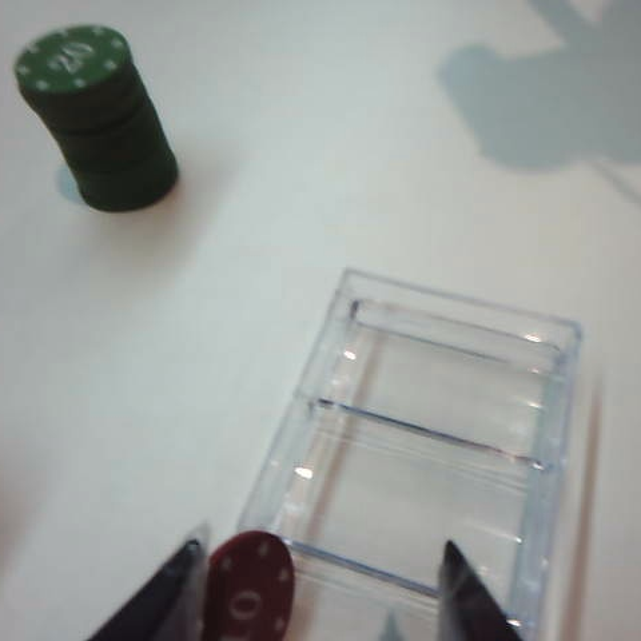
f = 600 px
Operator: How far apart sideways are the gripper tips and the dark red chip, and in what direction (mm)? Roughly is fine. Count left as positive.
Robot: +21
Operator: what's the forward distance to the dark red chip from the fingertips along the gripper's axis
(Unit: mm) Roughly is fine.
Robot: 31
